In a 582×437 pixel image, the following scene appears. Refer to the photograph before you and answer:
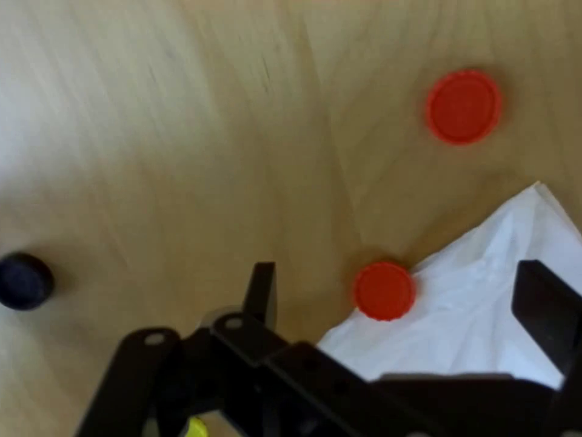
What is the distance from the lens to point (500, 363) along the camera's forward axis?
0.784 ft

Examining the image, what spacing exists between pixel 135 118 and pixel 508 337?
21.9cm

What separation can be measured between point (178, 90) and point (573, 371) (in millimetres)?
179

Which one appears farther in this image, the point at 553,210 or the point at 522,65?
the point at 553,210

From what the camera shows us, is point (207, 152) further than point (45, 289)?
No

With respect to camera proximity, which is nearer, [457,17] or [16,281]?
[457,17]

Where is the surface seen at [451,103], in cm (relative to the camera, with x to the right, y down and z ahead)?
(7.0, -5.0, 19.1)

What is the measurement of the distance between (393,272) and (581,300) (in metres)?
0.103

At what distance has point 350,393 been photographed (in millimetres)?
82

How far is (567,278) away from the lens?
0.712ft

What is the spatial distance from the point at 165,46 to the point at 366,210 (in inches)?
4.59

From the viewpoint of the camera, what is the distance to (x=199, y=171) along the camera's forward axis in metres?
0.214

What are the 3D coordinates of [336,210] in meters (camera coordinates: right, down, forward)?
(0.023, -0.004, 0.217)

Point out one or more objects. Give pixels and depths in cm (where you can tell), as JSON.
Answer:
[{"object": "yellow disc", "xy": [196, 428]}, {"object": "red disc", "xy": [384, 291], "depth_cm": 22.4}, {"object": "white crumpled napkin", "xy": [487, 321], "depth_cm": 23.1}]

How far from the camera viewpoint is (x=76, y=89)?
204 millimetres

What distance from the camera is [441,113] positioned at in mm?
192

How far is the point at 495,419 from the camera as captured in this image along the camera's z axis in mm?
82

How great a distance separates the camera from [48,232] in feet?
0.761
